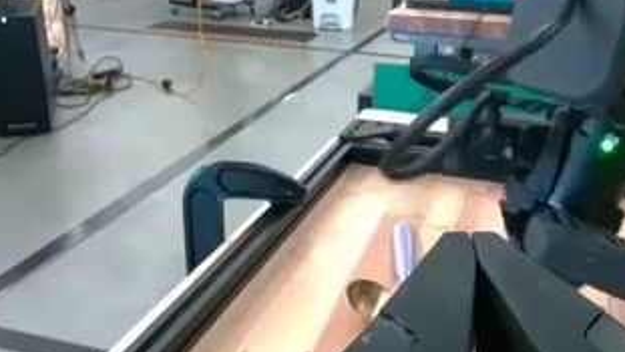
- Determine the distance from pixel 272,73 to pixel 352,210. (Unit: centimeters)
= 387.0
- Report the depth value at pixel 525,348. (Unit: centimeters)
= 7.0
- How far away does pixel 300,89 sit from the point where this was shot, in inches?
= 158.4
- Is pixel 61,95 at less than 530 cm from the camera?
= yep
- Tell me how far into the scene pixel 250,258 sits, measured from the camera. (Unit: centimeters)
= 47.9
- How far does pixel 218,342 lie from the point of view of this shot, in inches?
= 16.1
